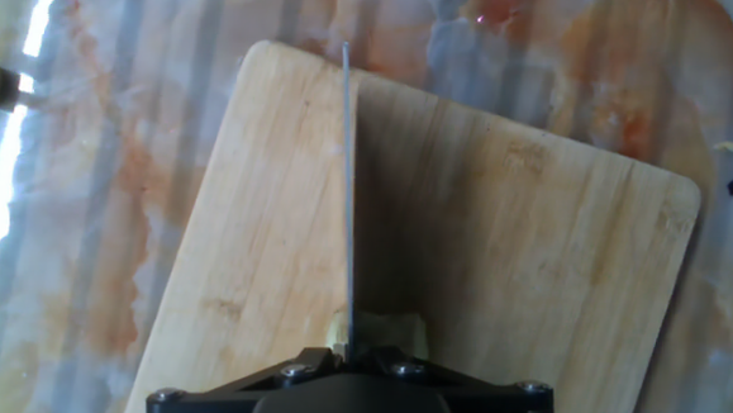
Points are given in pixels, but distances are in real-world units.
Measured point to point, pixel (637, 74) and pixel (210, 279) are 10 in apart.
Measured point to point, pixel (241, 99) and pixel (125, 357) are 6 in apart.
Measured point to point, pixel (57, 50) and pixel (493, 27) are 9 in apart.
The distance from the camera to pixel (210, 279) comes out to 11 in.
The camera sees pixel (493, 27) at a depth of 12 in.
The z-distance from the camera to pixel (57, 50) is 12 in.
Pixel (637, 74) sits 12 in from the camera.
